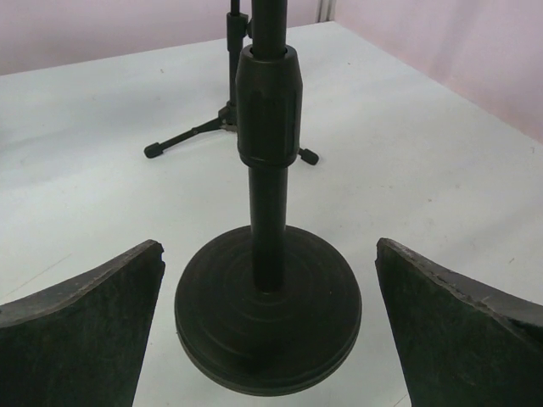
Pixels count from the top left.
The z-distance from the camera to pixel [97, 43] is 67 cm.
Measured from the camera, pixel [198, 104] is 55 cm away.
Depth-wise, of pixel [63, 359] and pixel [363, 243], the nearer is pixel [63, 359].
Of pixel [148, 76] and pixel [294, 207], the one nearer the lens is pixel [294, 207].
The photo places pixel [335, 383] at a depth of 28 cm.
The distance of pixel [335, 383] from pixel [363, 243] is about 15 cm.
